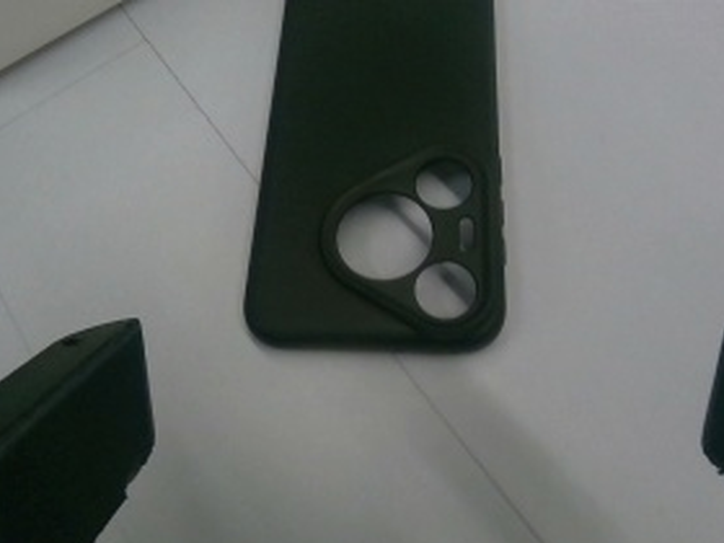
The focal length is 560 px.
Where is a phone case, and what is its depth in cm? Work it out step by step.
Location: (383, 99)
Endpoints: (262, 175), (500, 175)
Span in pixels = 500 - 262 = 238 px
True span: about 7.7 cm
Distance from the camera = focal length * true span / span in pixels = 560 * 7.7 / 238 = 18.1 cm
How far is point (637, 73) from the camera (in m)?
0.197
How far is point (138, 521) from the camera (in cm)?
15.9
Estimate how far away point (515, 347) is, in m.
0.168
